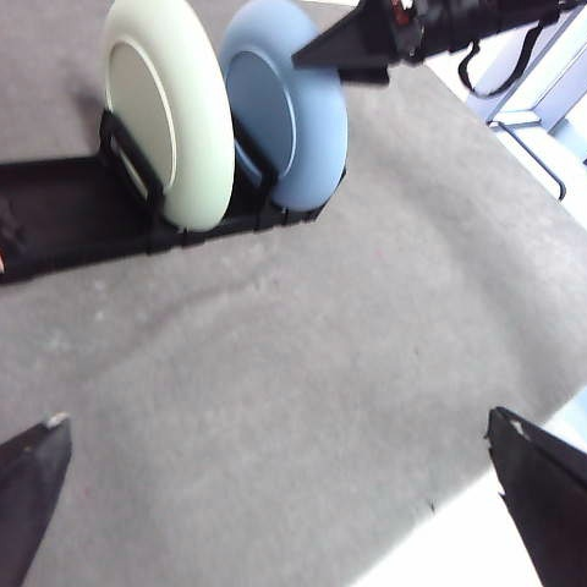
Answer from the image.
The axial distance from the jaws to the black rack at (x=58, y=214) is 37.8 cm.
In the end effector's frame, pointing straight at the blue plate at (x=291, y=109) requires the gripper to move up.
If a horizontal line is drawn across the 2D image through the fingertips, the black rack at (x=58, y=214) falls above it.
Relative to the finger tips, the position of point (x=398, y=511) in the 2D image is lower.
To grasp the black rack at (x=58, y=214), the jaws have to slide left.
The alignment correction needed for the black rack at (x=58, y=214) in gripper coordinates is 19.7 cm left and 3.5 cm down.
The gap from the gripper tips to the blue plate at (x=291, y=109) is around 39.8 cm.
